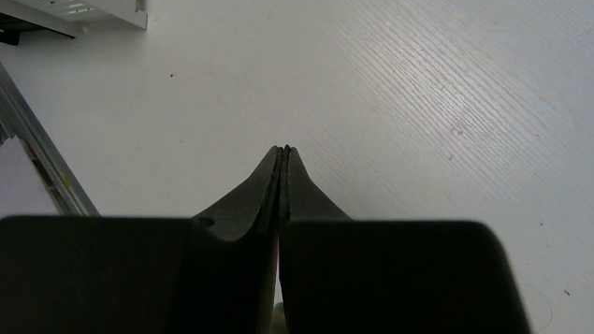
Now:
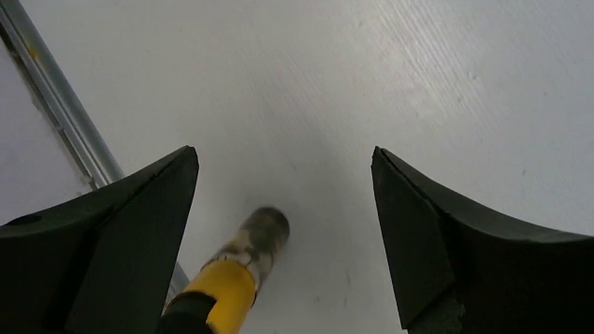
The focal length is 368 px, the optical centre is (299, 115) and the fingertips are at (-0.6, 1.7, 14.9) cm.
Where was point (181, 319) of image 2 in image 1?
out of view
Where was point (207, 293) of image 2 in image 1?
out of view
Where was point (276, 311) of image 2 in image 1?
out of view
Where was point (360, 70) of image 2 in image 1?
[347, 147]
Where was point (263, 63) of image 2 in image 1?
[255, 156]
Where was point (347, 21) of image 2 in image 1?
[325, 104]
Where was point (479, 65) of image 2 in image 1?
[461, 120]
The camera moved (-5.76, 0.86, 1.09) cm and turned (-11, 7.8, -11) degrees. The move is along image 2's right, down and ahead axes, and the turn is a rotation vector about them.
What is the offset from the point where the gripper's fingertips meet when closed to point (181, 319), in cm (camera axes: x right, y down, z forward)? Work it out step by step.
Same point in image 1: out of view, so can't triangulate
Depth: about 18.5 cm
Right of the camera: about -6.0 cm
Down from the camera: about 10.4 cm
Offset = (right, down, depth) - fingertips = (-6.0, 10.4, 18.5) - (-0.6, 1.7, 14.9) = (-5.4, 8.7, 3.6) cm
Between the fingers? no
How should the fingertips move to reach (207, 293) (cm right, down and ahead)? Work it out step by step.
Same point in image 1: out of view, so can't triangulate
Depth: about 20.0 cm
Right of the camera: about -5.1 cm
Down from the camera: about 9.8 cm
Offset = (right, down, depth) - fingertips = (-5.1, 9.8, 20.0) - (-0.6, 1.7, 14.9) = (-4.5, 8.1, 5.1) cm
Between the fingers? no
